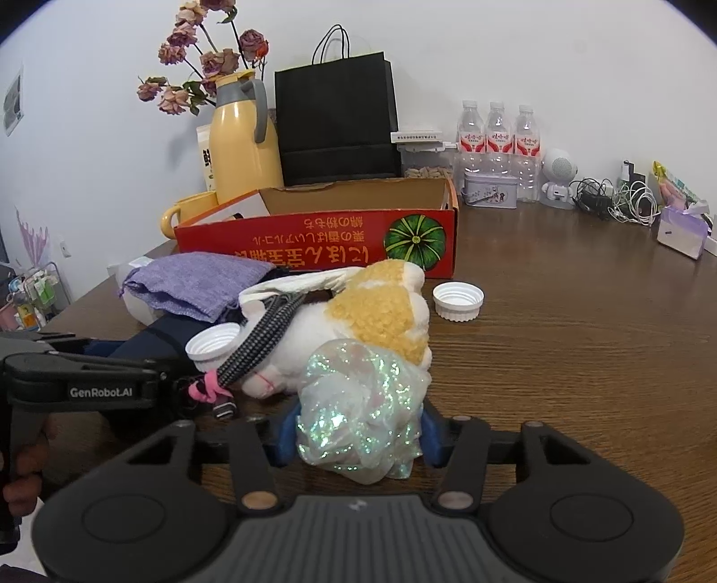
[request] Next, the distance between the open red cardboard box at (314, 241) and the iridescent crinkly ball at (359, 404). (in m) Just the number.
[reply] 0.248
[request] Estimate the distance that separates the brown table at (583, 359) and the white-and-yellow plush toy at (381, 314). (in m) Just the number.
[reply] 0.159
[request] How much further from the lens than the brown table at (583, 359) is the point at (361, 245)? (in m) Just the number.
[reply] 0.117
